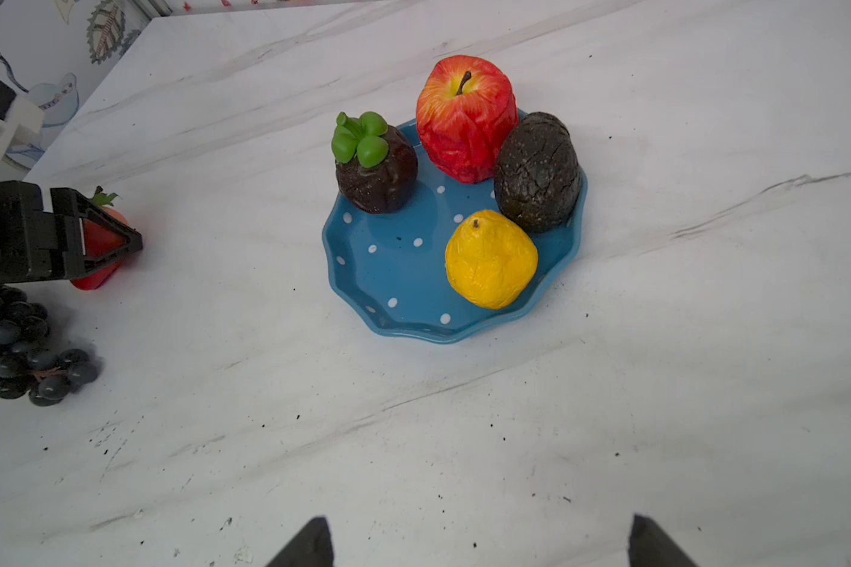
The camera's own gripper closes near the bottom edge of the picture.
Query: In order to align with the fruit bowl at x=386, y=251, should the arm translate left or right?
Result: Left
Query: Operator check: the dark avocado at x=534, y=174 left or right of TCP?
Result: Right
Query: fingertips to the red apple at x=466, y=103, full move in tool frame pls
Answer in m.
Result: Left: 0.011 metres; up: 0.087 metres; forward: 0.228 metres
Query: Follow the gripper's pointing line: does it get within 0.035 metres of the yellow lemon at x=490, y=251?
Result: Yes
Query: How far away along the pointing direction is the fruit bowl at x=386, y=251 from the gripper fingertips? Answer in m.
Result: 0.237 metres
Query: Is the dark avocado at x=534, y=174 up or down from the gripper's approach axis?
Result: Up
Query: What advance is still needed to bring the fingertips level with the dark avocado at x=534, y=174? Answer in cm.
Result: 19.0 centimetres
